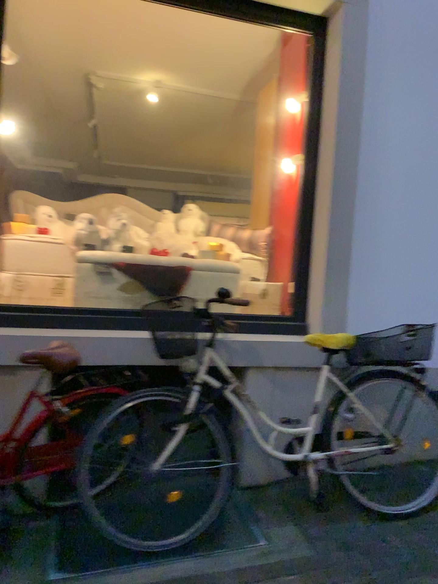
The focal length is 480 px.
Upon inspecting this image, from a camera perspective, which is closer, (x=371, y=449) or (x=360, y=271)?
(x=371, y=449)

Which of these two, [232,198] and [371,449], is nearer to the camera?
[371,449]

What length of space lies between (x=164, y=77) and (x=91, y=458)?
2158 millimetres

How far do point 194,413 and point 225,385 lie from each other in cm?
44

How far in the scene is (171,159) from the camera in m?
2.77

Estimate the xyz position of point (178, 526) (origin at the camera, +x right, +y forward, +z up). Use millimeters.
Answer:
(-190, 2285, -1140)

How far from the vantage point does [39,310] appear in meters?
2.57

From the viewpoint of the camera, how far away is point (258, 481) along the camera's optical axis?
8.86 ft

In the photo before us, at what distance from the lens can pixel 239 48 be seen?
13.7 feet

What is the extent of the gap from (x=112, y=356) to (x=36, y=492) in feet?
2.60

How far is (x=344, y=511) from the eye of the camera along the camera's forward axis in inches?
96.1

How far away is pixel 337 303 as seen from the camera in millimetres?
2844

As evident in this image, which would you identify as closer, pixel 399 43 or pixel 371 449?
pixel 371 449

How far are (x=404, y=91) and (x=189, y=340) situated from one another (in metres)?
1.99

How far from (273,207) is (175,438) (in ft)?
4.84

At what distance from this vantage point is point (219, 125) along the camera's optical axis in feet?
9.33

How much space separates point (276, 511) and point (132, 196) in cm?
184

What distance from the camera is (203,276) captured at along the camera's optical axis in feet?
9.58

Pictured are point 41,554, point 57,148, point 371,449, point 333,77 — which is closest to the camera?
point 41,554

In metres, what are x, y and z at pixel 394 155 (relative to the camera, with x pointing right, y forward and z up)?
(1.07, 2.92, 0.79)

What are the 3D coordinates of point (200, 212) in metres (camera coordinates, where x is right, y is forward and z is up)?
(-0.10, 2.84, 0.43)

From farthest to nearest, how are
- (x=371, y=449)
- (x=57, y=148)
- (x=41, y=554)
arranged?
(x=57, y=148), (x=371, y=449), (x=41, y=554)

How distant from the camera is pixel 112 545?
216cm
